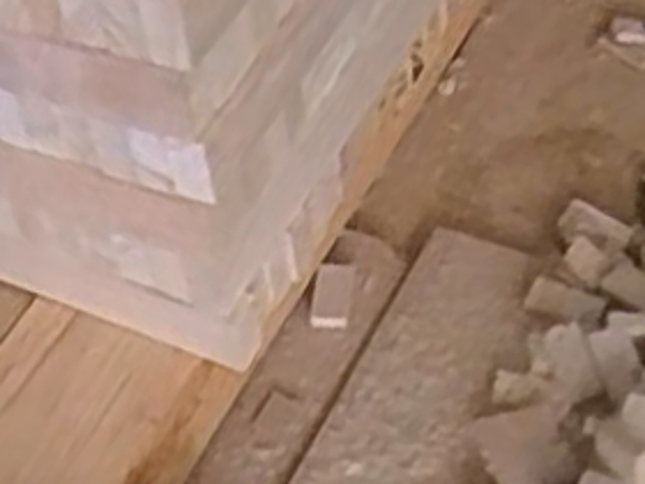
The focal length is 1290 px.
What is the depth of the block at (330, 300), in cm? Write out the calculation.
Edge pixels: (337, 263), (328, 330)
Actual size ≈ 2.5 cm
Size in the image = sqrt((337 - 328)^2 + (330 - 263)^2) = 68 px
Distance = focal length * actual size / size in the image = 1290 * 2.5 / 68 = 47.4 cm
